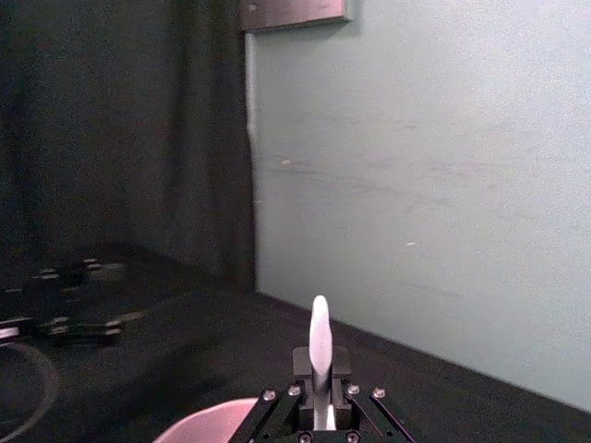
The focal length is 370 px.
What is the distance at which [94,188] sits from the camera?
31.01 inches

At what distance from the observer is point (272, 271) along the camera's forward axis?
1.009 meters

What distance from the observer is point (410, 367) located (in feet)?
1.439

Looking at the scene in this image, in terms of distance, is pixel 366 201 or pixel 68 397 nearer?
pixel 68 397

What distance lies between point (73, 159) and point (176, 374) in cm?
54.7

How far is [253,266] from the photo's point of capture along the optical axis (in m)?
1.004

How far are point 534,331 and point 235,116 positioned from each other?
784 millimetres

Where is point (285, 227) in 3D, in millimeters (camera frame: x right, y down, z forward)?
(-24, 14, 949)

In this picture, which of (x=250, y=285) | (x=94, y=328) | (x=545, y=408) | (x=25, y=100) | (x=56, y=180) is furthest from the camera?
(x=250, y=285)

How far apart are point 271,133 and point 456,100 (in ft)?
1.423

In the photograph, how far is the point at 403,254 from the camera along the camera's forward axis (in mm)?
786

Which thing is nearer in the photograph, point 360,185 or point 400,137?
point 400,137

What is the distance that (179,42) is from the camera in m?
0.804

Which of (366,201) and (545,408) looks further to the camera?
(366,201)

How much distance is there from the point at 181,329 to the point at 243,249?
47.1 cm

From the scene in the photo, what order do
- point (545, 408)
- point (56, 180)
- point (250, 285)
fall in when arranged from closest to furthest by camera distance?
point (545, 408) < point (56, 180) < point (250, 285)

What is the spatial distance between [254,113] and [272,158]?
0.398 feet

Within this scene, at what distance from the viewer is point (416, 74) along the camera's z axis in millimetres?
687

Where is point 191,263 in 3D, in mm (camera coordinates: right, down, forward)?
(-273, 109, 959)

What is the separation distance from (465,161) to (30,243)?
0.875 meters

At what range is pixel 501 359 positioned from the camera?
0.722 m

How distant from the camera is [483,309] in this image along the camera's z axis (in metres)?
0.718

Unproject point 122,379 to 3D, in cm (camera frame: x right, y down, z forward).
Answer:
(-19.7, 18.0, 41.2)
